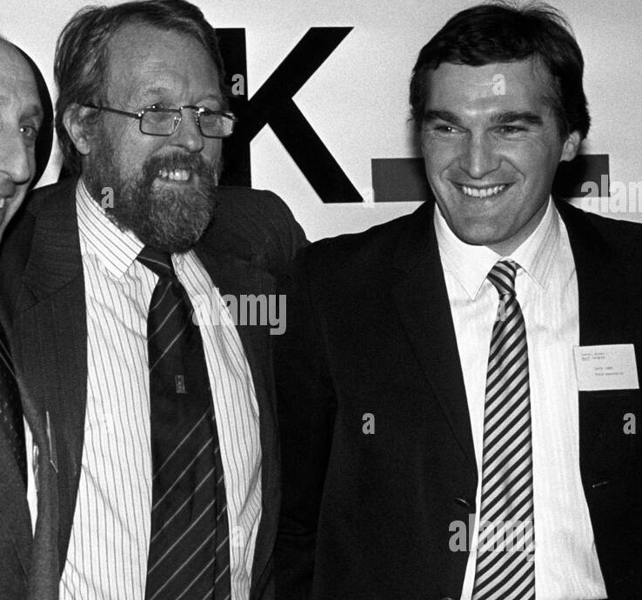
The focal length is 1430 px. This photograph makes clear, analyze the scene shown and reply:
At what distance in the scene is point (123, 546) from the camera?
110 inches

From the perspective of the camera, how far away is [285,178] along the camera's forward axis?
180 inches

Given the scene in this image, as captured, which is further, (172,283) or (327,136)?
(327,136)

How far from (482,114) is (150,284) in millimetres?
787

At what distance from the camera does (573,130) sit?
10.1 feet

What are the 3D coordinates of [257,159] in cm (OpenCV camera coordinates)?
(-20, -45, 457)

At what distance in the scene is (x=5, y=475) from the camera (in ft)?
7.81

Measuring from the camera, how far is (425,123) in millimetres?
3011

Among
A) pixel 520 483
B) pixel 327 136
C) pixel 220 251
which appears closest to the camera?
pixel 520 483

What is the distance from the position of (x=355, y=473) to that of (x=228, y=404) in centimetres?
33

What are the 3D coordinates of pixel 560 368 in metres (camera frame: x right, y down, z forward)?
(0.48, 0.14, 2.90)

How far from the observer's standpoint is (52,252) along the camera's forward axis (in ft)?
9.87

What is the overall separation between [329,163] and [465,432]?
194 centimetres

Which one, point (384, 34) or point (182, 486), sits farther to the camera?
point (384, 34)

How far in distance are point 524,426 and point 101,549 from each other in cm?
86

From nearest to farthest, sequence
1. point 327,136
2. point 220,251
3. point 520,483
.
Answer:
point 520,483 < point 220,251 < point 327,136

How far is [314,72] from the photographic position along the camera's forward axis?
4614 millimetres

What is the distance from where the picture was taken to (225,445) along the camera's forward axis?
9.75 feet

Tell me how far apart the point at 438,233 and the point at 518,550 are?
707 millimetres

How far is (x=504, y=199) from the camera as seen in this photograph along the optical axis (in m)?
2.91

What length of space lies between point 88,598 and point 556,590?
898mm

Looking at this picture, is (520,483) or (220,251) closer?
(520,483)

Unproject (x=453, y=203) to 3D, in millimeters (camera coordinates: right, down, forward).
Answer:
(269, -195, 2935)
